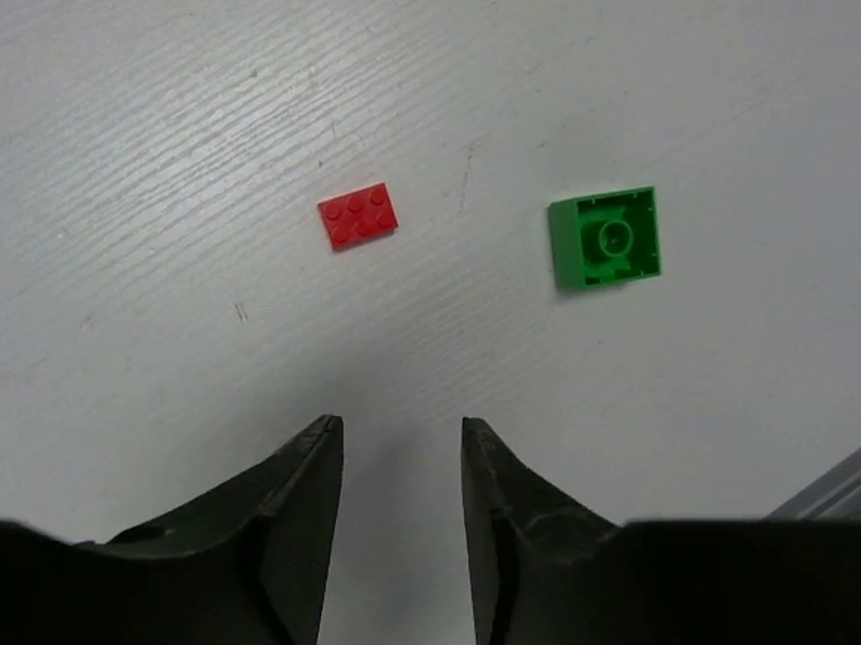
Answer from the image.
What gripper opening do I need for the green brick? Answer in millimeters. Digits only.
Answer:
36
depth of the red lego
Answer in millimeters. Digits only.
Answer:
198
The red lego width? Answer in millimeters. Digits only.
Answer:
16
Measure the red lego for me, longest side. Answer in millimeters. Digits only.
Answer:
23
